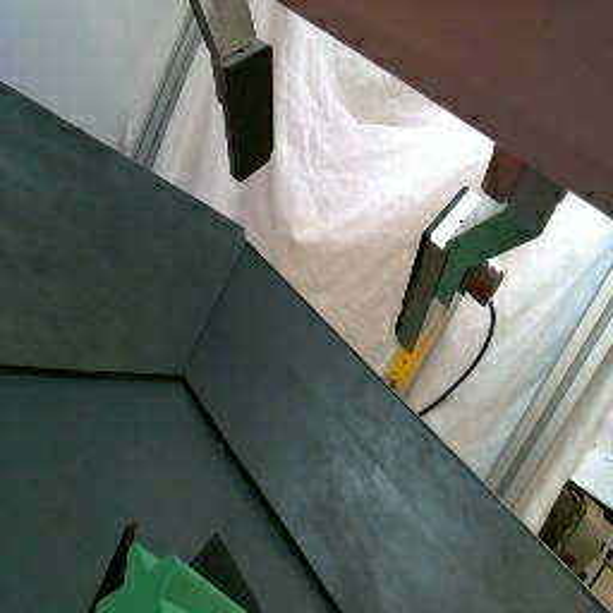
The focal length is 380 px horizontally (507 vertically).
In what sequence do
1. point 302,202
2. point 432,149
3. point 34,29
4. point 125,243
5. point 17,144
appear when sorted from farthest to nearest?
1. point 34,29
2. point 302,202
3. point 432,149
4. point 125,243
5. point 17,144

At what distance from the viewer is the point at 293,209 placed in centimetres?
71.1

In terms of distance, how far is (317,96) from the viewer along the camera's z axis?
74.3 cm

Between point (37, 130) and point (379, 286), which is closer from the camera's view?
point (37, 130)

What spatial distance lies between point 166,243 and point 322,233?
0.279 meters

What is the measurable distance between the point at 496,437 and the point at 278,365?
1.036 feet

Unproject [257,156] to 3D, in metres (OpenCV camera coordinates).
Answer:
(-0.018, -0.048, 0.158)

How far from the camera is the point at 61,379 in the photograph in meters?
0.378

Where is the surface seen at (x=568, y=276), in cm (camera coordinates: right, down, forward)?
(36.9, -3.3, 50.9)

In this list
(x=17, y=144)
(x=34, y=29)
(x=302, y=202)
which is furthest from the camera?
(x=34, y=29)

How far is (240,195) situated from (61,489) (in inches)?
22.68

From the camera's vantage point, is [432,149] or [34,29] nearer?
[432,149]

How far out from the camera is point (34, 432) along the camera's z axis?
316 mm

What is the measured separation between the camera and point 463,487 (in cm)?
44.0

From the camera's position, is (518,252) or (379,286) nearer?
(518,252)

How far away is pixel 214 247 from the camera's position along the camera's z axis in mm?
591

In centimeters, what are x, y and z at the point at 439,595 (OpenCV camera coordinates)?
(14.3, 22.0, 38.0)

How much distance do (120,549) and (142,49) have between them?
99.5 cm

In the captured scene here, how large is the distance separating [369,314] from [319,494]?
26.8cm

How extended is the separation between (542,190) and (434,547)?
400mm

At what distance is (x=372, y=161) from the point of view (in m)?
0.667

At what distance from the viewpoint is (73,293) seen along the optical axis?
15.50 inches

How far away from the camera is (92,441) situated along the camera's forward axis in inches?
13.62
